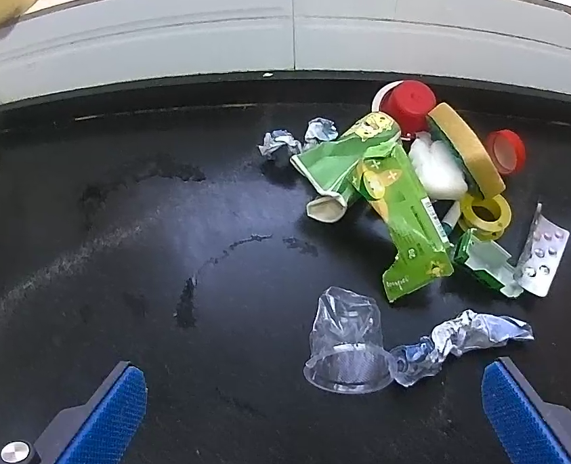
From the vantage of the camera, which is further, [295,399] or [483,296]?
[483,296]

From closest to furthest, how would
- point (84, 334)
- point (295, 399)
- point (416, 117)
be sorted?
point (295, 399), point (84, 334), point (416, 117)

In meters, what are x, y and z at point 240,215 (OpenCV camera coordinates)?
(-0.045, -0.017, 0.414)

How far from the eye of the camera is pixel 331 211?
1.261 feet

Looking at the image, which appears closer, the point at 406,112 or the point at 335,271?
the point at 335,271

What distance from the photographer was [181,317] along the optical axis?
0.357 m

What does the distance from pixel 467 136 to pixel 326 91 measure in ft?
0.631

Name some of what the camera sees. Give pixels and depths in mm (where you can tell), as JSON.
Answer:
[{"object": "green carton", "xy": [407, 221], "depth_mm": 331}, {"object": "crushed clear cup", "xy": [347, 339]}, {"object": "red lid", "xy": [414, 106], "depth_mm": 430}, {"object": "blister pack", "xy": [542, 251], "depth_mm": 364}, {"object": "crumpled plastic wrapper", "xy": [464, 336], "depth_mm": 308}]

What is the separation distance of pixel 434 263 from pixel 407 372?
0.093 m

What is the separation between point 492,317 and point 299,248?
7.32 inches

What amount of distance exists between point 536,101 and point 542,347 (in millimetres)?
330

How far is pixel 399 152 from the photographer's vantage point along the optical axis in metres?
0.342

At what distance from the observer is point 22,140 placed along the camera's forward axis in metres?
0.513

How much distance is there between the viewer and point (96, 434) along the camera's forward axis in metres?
0.085

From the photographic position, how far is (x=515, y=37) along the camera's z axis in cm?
40.6

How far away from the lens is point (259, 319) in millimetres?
353

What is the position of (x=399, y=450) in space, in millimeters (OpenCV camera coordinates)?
(88, 170, 284)

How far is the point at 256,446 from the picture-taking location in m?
0.293
